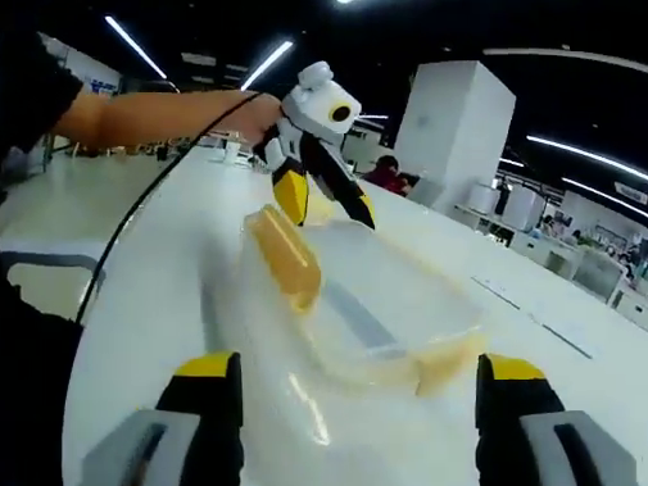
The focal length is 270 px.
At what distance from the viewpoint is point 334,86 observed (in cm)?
26.3

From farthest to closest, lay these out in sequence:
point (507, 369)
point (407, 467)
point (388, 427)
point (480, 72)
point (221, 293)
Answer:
1. point (480, 72)
2. point (221, 293)
3. point (388, 427)
4. point (407, 467)
5. point (507, 369)

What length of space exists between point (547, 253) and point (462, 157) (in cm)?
151.7

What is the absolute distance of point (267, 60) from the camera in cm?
431.9

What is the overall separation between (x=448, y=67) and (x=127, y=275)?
381.5 centimetres

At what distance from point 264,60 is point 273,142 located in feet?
18.098

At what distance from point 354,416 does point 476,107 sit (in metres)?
3.455

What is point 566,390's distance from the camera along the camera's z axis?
0.172 m

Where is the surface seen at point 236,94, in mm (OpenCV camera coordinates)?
(-114, -182, 288)

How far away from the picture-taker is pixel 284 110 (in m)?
0.284

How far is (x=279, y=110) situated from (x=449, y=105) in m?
3.250

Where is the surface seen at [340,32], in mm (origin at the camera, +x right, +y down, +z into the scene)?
(130, -3030, 3037)

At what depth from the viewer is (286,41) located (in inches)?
142.62

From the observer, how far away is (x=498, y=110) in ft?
8.837

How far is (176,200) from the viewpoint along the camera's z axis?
46.7 centimetres

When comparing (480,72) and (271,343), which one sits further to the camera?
(480,72)

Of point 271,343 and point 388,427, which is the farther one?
point 271,343

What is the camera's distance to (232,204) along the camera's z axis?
0.537 m

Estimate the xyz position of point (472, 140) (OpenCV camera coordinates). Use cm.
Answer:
(174.6, -124.2, 271.2)

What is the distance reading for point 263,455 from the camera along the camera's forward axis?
11.0 cm

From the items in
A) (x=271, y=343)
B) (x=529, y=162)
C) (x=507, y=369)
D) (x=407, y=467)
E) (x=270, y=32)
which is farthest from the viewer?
(x=529, y=162)

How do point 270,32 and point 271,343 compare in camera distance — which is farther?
point 270,32

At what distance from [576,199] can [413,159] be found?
162.04 inches
